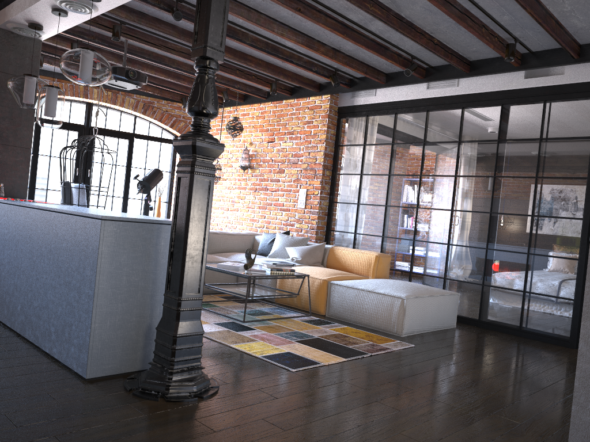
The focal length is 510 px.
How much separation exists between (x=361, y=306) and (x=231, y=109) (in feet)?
14.8

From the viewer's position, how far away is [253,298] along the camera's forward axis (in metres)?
4.42

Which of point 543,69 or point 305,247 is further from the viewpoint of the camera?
point 305,247

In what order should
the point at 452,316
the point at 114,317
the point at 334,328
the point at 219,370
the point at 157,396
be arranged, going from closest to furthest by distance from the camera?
the point at 157,396
the point at 114,317
the point at 219,370
the point at 334,328
the point at 452,316

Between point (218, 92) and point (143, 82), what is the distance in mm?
2038

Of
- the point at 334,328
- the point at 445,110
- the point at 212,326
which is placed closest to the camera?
the point at 212,326

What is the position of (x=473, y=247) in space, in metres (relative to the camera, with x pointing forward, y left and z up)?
(5.36, -1.88, -0.24)

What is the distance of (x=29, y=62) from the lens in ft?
16.3

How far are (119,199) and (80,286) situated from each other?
43623 millimetres

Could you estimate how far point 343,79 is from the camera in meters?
6.22

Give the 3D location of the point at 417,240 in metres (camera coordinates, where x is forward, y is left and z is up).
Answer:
(5.83, -1.40, -0.19)

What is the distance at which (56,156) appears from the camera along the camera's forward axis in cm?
794

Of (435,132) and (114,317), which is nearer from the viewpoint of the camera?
(114,317)

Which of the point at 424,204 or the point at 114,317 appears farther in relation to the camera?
the point at 424,204

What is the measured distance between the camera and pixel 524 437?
2.42m

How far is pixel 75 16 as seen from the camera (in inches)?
168

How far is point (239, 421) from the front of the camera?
227cm

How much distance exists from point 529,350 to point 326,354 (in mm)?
1995

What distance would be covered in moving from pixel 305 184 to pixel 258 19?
2680mm

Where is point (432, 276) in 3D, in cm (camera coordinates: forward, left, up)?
(567, -153, -58)

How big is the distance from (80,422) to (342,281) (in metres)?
3.24

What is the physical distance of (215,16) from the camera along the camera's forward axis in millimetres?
2574

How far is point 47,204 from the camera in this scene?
3.93 metres
